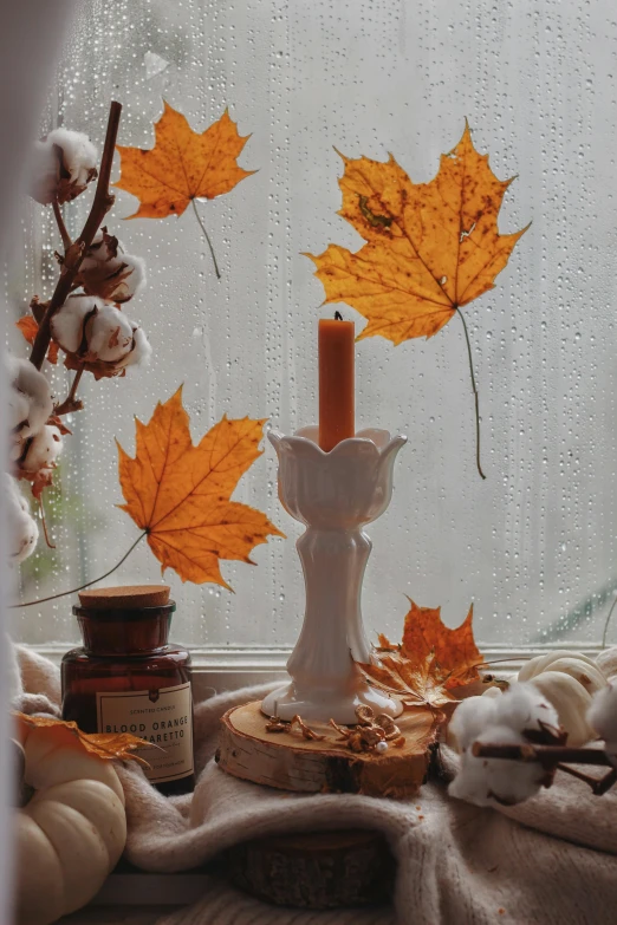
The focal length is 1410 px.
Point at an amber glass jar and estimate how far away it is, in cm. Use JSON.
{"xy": [132, 679], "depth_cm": 91.2}
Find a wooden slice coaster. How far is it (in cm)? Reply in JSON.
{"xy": [324, 755], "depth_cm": 81.0}
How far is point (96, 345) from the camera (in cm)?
85.1
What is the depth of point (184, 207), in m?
1.046
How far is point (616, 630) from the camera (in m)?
1.094
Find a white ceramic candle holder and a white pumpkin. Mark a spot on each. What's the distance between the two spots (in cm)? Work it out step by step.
White ceramic candle holder: pixel (332, 568), depth ≈ 88.4 cm
White pumpkin: pixel (567, 689), depth ≈ 88.4 cm
Gap across the image ≈ 16.6 cm
Depth gap = 88.4 - 88.4 = 0.0 cm
Straight-line distance = sqrt(gap across the image^2 + depth gap^2) = sqrt(16.6^2 + 0.0^2) = 16.6 cm
